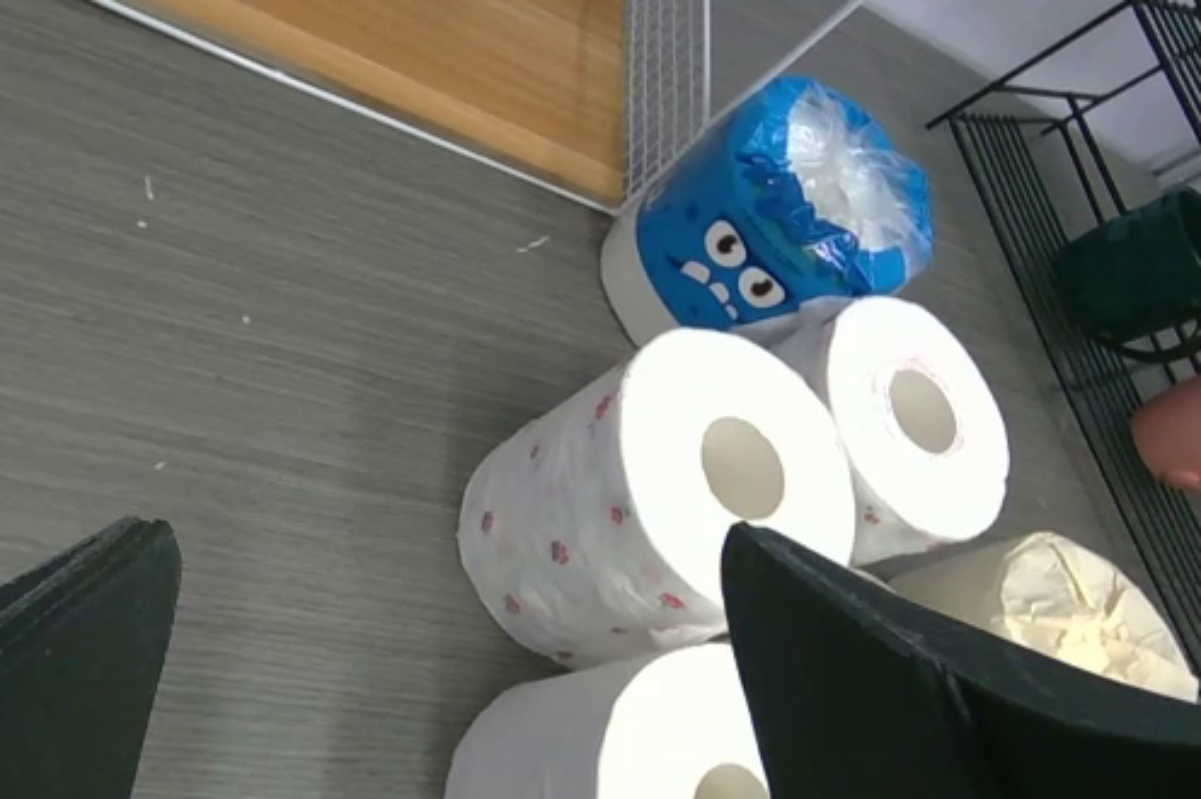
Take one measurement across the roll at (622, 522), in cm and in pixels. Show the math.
Physical span ≈ 15.3 cm
Edge pixels: (483, 602), (824, 408)
Span in the image = √((824 - 483)² + (602 - 408)²) = 392 px
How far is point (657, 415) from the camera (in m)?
0.319
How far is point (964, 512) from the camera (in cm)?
38.1
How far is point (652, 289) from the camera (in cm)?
45.9
